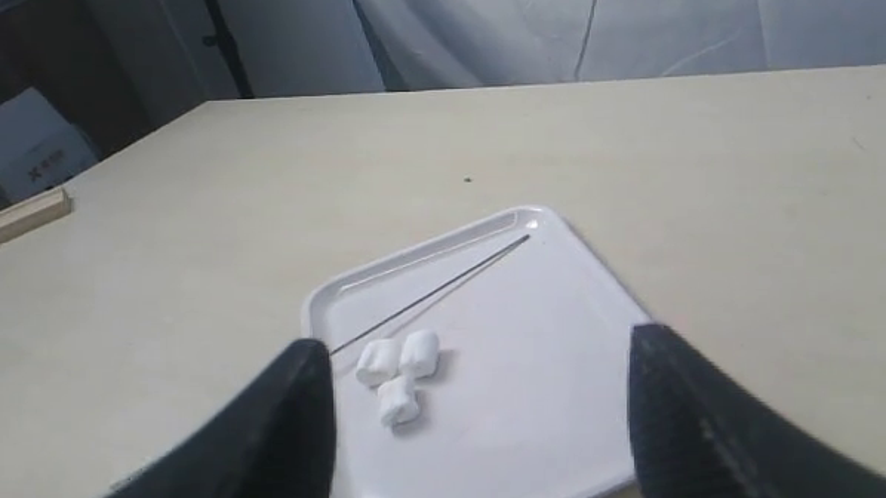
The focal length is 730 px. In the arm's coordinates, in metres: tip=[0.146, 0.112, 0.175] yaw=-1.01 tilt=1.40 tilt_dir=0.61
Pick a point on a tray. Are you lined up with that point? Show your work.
Tray: at (519, 440)
Going straight down, the gripper lands: below the picture
Offset right in the picture ≈ -0.029 m
Offset up in the picture ≈ 0.166 m
Picture right, in the arm's axes = (cos(yaw), sin(yaw)) = (cos(-1.01), sin(-1.01)) = (0.532, -0.847)
Picture up, in the arm's axes = (-sin(yaw), cos(yaw)) = (0.847, 0.532)
Move = offset right × picture right + offset up × picture up = -0.029 × (0.532, -0.847) + 0.166 × (0.847, 0.532) = (0.125, 0.113) m
Goal = tip + move = (0.146, 0.112) + (0.125, 0.113) = (0.271, 0.225) m
Length of the move = √(0.125² + 0.113²) = 0.169 m
Lined up (within 0.02 m)? 0.169 ≥ 0.02, so no
